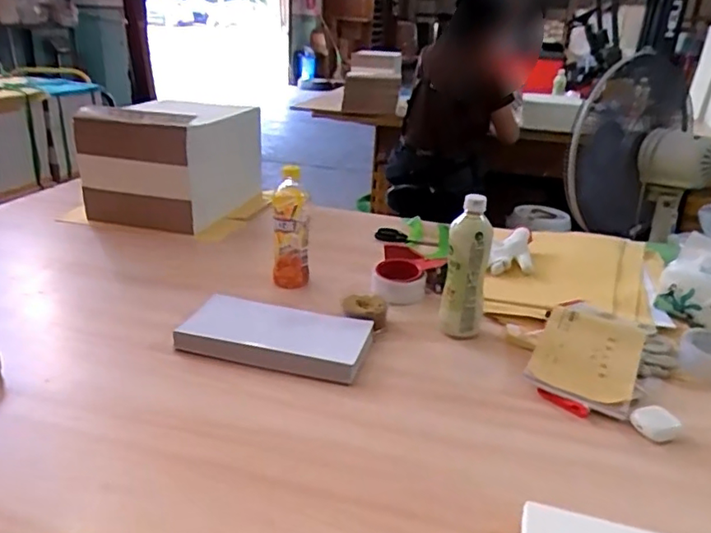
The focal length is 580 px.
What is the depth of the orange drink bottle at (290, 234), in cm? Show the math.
Edge pixels: (289, 164), (291, 289)
Actual span ≈ 21.9 cm
Apparent span = sqrt((291 - 289)^2 + (289 - 164)^2) = 125 px
Depth = focal length * actual span / apparent span = 580 * 21.9 / 125 = 101.6 cm
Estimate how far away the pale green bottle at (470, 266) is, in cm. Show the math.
Edge pixels: (476, 193), (457, 338)
Actual span ≈ 22.1 cm
Apparent span = sqrt((476 - 457)^2 + (338 - 193)^2) = 146 px
Depth = focal length * actual span / apparent span = 580 * 22.1 / 146 = 87.8 cm
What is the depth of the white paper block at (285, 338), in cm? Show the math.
Edge pixels: (177, 327), (364, 360)
Actual span ≈ 27.7 cm
Apparent span = sqrt((364 - 177)^2 + (360 - 327)^2) = 190 px
Depth = focal length * actual span / apparent span = 580 * 27.7 / 190 = 84.6 cm
